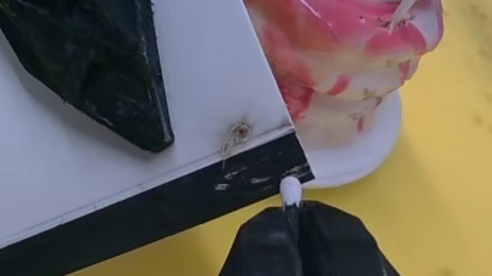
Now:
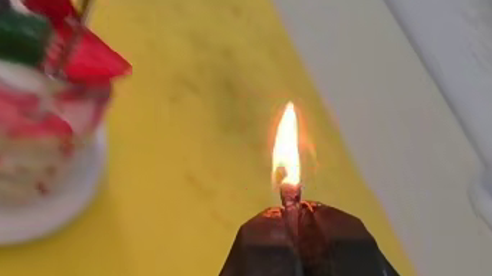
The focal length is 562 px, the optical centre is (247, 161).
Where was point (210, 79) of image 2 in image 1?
[457, 10]
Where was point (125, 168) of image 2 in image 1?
[410, 106]
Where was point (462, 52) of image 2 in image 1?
out of view
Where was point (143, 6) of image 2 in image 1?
out of view
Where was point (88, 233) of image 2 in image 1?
[397, 175]
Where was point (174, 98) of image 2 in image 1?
hidden
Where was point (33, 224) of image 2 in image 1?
[355, 165]
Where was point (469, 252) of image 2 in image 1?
out of view
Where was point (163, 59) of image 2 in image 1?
out of view
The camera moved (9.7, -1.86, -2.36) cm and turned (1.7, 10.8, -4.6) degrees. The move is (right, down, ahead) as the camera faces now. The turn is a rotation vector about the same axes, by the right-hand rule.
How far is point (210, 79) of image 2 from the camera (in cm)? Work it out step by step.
Match in image 1: (457, 10)
Lens distortion: small
Corrected for the turn = (457, 10) rotated by (-1.7, -10.8, 4.6) degrees = (352, 47)
Disparity in x = 352 − 210 = 142 px
Pixels from centre = 352 − 247 = 105 px
Depth = (focal length × move right − pixels from centre × move ahead) ÷ disparity = (562 × 9.7 − 105 × (-2.36)) ÷ 142 = (5451.4 − (-247.8)) ÷ 142 = 5699.2 ÷ 142 = 40.1 cm
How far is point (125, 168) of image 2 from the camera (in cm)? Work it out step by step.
Match in image 1: (410, 106)
Lens distortion: small
Corrected for the turn = (410, 106) rotated by (-1.7, -10.8, 4.6) degrees = (303, 133)
Disparity in x = 303 − 125 = 178 px
Pixels from centre = 303 − 247 = 56 px
Depth = (focal length × move right − pixels from centre × move ahead) ÷ disparity = (562 × 9.7 − 56 × (-2.36)) ÷ 178 = (5451.4 − (-132.16)) ÷ 178 = 5583.56 ÷ 178 = 31.4 cm
